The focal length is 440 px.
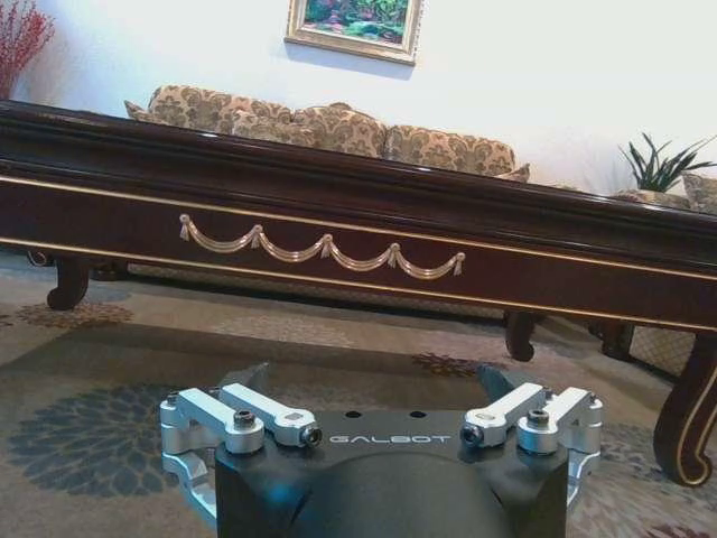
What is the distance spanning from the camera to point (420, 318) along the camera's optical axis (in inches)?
78.00

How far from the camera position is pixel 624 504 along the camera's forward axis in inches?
29.60

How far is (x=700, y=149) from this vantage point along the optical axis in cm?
293.7

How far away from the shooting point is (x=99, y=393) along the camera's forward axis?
87.8cm

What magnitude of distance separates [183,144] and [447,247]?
0.436 metres

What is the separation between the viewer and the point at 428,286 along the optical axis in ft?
2.406

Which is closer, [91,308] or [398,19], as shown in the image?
[91,308]

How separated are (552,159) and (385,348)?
2.096 meters

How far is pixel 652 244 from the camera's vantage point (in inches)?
29.57

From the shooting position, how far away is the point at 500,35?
8.933 ft

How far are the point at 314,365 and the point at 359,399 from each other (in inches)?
8.65

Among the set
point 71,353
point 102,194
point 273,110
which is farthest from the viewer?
point 273,110

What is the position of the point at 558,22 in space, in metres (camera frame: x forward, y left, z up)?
(2.742, -1.307, 1.560)

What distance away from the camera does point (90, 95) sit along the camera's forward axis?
100.67 inches

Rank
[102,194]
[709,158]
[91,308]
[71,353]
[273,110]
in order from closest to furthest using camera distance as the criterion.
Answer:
[102,194]
[71,353]
[91,308]
[273,110]
[709,158]

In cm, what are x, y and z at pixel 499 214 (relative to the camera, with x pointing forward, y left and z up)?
(71.6, -24.1, 9.1)

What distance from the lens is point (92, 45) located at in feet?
8.279

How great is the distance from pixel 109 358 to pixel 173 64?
214.0 cm

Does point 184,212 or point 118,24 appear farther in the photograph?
point 118,24

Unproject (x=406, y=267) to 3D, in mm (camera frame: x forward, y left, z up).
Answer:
(724, -90, 5)

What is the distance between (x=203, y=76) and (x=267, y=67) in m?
0.382

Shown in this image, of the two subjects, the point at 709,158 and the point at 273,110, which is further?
the point at 709,158

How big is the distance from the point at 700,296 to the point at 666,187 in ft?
7.553
